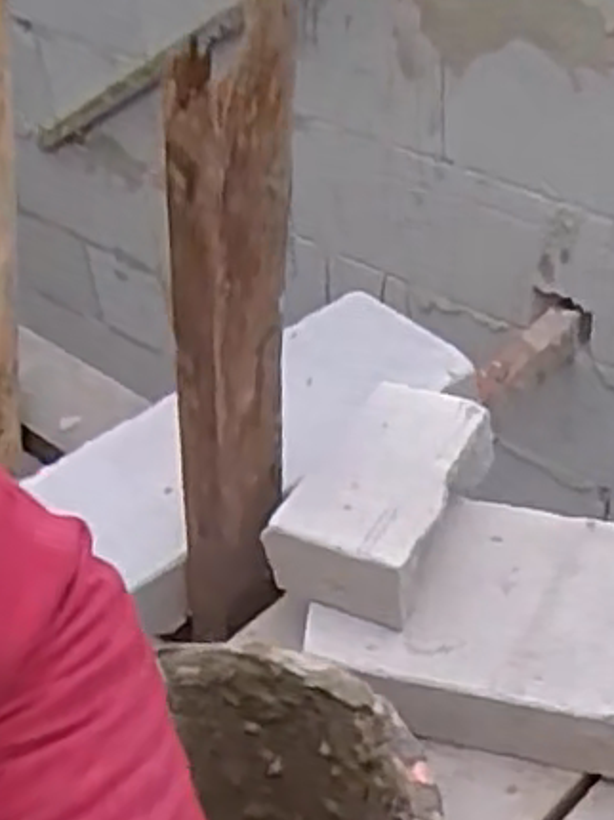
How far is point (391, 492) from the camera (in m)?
0.90
